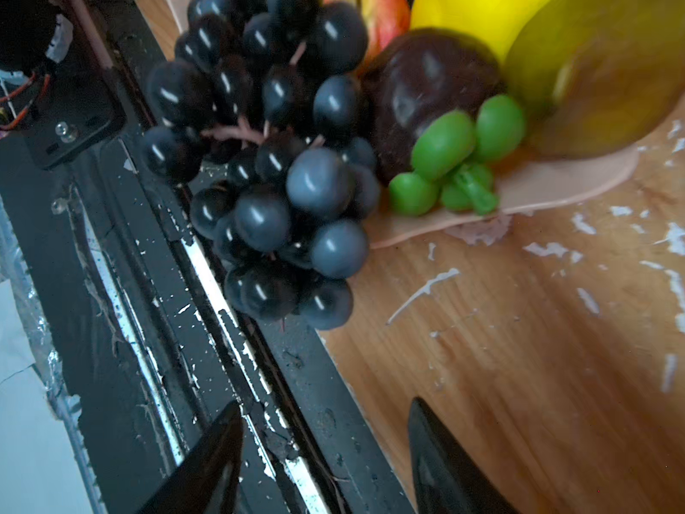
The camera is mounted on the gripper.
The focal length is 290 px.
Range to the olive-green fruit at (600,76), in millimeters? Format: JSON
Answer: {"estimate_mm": 84}
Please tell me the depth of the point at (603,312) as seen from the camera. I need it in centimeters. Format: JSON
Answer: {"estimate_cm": 16.7}
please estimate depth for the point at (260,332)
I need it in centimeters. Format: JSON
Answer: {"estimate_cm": 18.8}
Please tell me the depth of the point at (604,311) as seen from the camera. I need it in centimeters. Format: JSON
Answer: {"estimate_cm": 16.7}
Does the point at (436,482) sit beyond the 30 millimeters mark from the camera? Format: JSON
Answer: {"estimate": true}
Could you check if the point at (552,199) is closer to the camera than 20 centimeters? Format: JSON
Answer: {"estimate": true}
